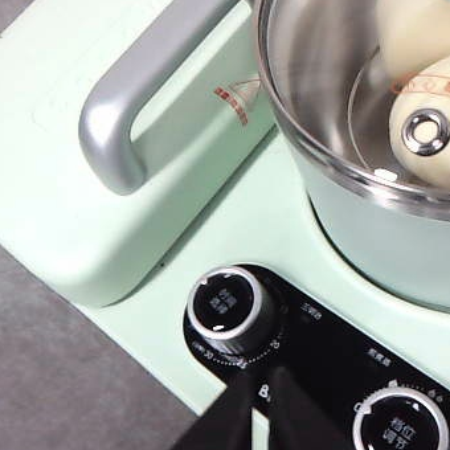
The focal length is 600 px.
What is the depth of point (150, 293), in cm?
27.9
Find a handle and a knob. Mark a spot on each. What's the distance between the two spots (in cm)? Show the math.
Handle: pixel (113, 105), depth ≈ 24.0 cm
Knob: pixel (230, 310), depth ≈ 24.1 cm
Gap across the image ≈ 9.5 cm
Depth gap = 24.1 − 24.0 = 0.1 cm
Total distance = √(gap across the image² + depth gap²) = √(9.5² + 0.1²) = 9.5 cm
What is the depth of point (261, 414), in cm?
23.9
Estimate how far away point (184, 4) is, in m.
0.252
